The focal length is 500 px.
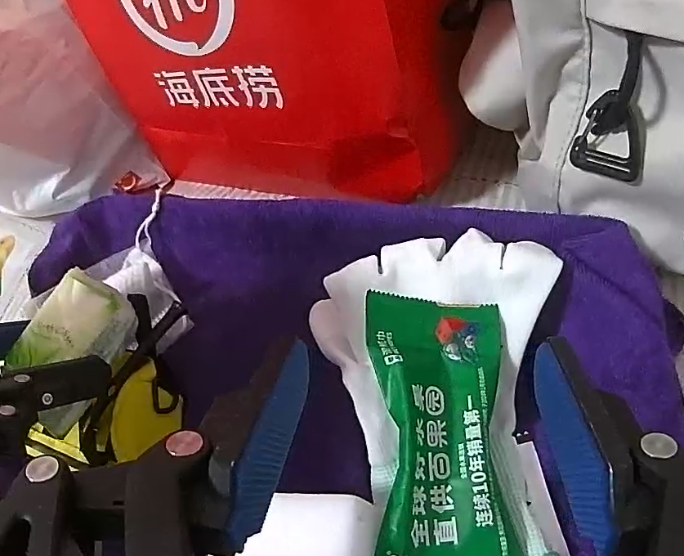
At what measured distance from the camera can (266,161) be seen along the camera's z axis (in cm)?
29.8

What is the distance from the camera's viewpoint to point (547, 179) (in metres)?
0.218

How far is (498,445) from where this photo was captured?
0.556ft

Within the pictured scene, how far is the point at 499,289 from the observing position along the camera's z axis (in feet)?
0.597

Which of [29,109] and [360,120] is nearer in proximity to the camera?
[360,120]

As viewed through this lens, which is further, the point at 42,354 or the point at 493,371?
the point at 42,354

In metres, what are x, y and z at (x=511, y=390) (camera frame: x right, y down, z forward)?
(0.063, 0.044, 0.182)

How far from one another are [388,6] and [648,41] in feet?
0.359

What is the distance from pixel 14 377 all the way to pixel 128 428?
0.068 meters

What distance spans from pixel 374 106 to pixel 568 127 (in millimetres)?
92

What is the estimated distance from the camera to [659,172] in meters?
0.175

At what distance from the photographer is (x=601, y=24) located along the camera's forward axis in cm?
16.3

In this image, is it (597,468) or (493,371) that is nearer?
(597,468)

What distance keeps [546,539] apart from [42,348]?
229 mm

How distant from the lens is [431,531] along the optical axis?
145 millimetres

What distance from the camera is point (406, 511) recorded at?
0.481 feet

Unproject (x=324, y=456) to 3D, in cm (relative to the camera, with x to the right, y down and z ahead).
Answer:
(-0.9, 7.9, 21.5)
